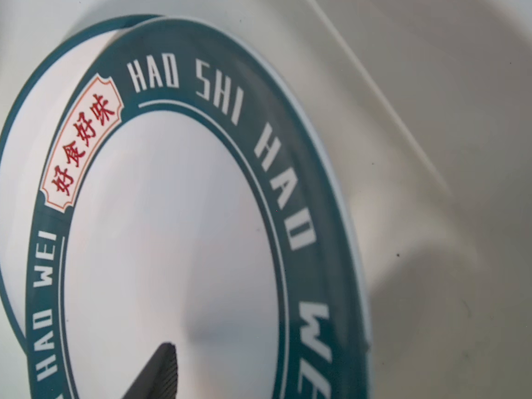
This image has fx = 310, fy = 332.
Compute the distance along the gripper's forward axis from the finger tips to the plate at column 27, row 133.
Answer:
0.097 m
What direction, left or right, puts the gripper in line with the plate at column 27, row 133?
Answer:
Left
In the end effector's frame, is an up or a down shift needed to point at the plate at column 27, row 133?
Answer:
Up
